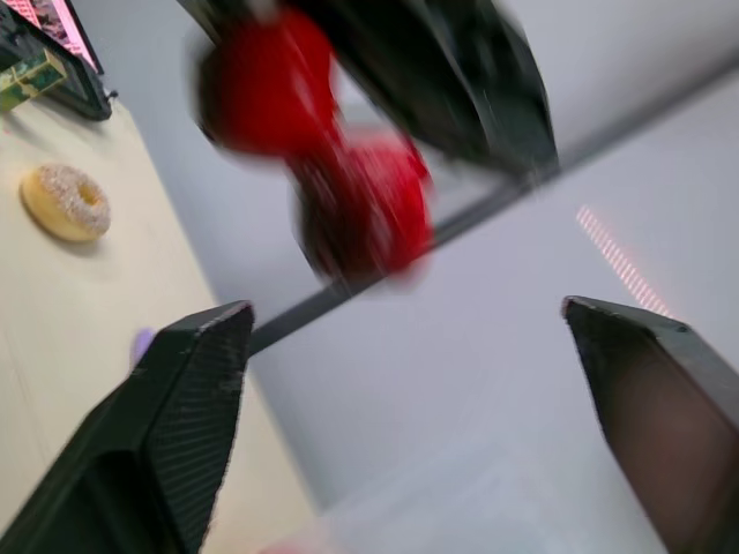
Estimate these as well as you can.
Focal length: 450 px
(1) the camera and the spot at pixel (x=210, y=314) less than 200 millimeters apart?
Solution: Yes.
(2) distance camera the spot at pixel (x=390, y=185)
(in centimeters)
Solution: 8.4
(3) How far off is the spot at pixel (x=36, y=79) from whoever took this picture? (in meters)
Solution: 0.421
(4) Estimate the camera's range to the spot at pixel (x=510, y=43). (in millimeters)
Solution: 88
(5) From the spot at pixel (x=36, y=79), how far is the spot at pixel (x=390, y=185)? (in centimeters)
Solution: 49.3
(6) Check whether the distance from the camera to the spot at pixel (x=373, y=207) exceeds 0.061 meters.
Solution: Yes.
